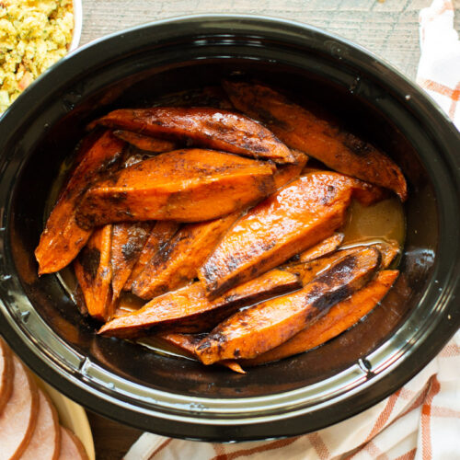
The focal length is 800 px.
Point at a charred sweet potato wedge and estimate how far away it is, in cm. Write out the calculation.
Location: (201, 129)
Edges: (93, 121), (290, 151)
Size in pixels = sqrt((290 - 93)^2 + (151 - 121)^2) = 199 px
Real size ≈ 13.0 cm
Depth = focal length * real size / size in pixels = 800 * 13.0 / 199 = 52.3 cm
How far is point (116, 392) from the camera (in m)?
0.49
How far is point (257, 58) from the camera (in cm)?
49.5
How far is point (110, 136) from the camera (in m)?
0.53
